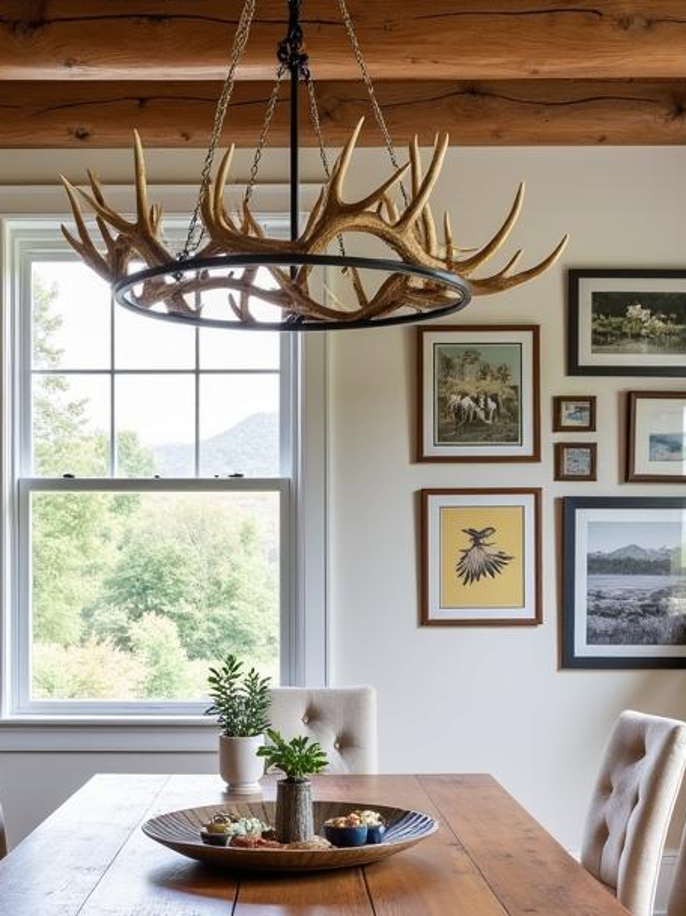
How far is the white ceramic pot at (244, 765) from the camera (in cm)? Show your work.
Edges: (241, 736), (241, 796)
True size: about 14.1 cm
Size in pixels = 796 - 736 = 60 px
Focal length: about 1250 px
Depth = focal length * true size / size in pixels = 1250 * 14.1 / 60 = 293.8 cm
